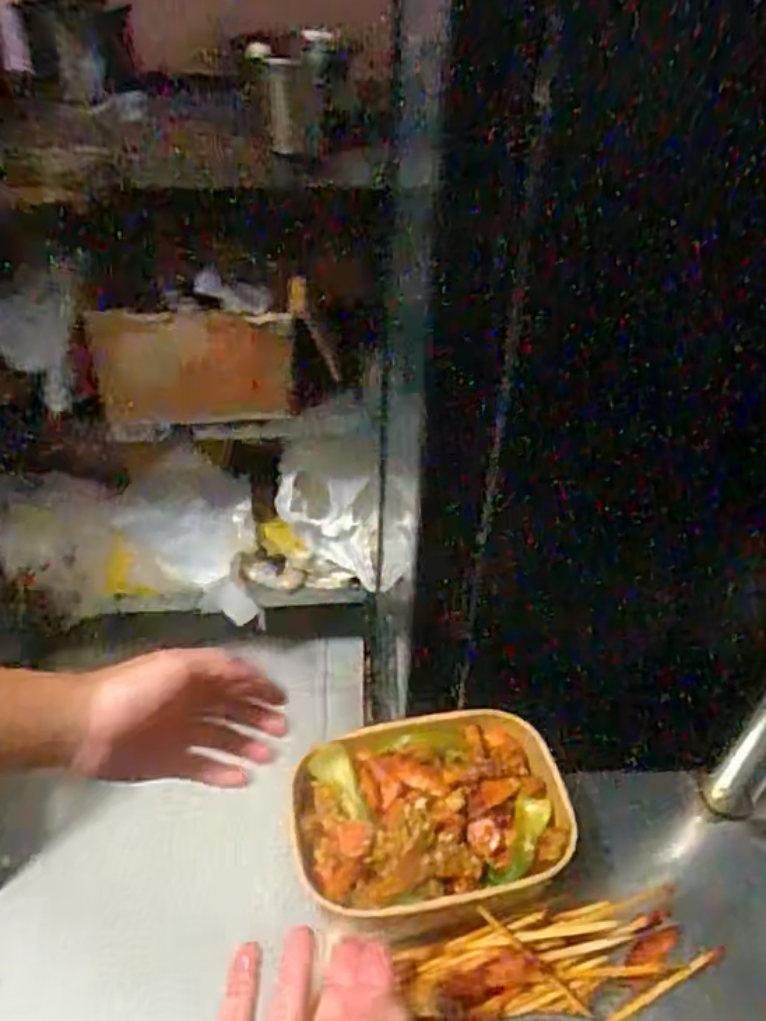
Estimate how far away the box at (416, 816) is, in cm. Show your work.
Endpoints: (290, 820), (577, 820)
Actual span ~ 18.6 cm
Span in the image = 577 - 290 = 287 px
Focal length ~ 790 px
Depth = focal length * actual span / span in the image = 790 * 18.6 / 287 = 51.2 cm
